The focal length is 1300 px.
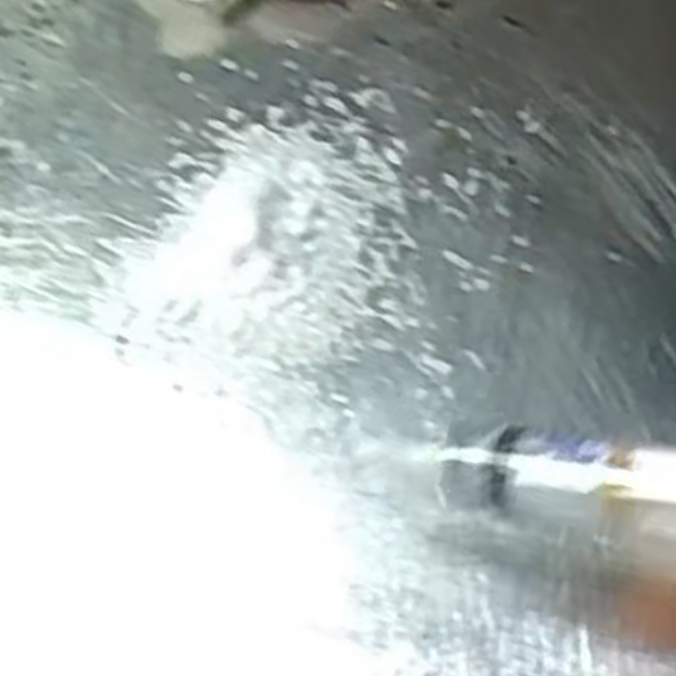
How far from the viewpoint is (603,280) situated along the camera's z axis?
11.87 inches

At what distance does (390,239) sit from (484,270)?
23 millimetres

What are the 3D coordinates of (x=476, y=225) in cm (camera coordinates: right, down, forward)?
(3.3, -2.7, 30.9)

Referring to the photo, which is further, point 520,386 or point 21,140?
point 21,140

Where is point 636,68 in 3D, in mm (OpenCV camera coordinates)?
(77, -69, 328)

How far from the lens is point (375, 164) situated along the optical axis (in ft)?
1.039

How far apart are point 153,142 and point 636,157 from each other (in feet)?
0.393

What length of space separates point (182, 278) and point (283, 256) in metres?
0.024

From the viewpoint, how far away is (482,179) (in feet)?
1.030

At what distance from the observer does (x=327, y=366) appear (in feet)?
0.965

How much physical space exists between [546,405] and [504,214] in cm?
5.1

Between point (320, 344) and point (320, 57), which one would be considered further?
point (320, 57)

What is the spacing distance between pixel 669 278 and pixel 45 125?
0.158 metres

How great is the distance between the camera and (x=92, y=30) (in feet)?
1.107

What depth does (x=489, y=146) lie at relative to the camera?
0.318 metres

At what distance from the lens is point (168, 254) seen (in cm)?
30.7

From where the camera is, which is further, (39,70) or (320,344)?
(39,70)

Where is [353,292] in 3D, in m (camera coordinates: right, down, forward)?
(0.004, -0.011, 0.302)

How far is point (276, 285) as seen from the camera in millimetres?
301

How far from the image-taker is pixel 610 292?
0.300m

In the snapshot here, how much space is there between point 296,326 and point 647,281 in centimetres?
8.2
